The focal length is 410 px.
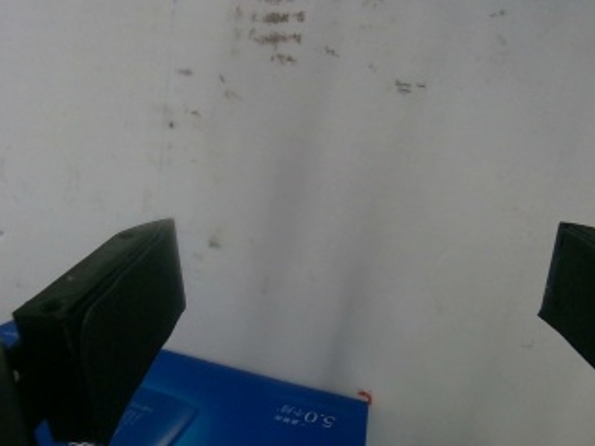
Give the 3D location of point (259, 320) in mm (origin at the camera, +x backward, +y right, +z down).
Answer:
(-257, -24, 62)

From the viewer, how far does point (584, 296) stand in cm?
7.7

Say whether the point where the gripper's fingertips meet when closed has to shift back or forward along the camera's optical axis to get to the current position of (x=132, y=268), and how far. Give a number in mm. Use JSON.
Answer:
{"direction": "back", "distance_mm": 37}

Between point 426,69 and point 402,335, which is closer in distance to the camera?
point 426,69

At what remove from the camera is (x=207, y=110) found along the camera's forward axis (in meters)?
0.240

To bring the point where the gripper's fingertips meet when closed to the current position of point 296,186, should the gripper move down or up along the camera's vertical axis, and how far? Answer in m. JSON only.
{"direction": "up", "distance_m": 0.029}

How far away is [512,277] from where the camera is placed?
22.1cm

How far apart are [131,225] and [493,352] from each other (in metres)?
0.236

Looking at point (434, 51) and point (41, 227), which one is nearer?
point (434, 51)

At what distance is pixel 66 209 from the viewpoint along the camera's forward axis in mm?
272

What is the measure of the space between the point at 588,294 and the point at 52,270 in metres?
0.304

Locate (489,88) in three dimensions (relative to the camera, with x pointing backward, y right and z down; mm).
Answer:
(-207, 102, -71)

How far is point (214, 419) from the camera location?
224mm

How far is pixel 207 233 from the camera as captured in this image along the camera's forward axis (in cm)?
25.4

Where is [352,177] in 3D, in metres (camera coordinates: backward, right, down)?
(-0.230, 0.032, -0.026)

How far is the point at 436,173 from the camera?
0.721 ft

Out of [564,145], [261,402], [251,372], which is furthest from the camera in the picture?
[251,372]

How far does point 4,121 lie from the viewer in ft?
0.884

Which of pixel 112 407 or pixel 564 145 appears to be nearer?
pixel 112 407

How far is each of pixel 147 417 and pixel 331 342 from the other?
0.361ft

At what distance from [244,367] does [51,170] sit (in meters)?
0.178

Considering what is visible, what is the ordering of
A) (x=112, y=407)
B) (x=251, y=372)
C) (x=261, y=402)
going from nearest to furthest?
(x=112, y=407), (x=261, y=402), (x=251, y=372)

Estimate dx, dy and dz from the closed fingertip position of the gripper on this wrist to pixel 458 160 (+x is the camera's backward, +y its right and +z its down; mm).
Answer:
(-104, 72, -42)

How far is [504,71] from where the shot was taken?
0.669 feet

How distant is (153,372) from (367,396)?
5.28 inches

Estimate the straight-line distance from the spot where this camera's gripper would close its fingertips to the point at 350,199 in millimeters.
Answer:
122

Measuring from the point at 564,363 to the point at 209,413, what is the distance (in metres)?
0.206
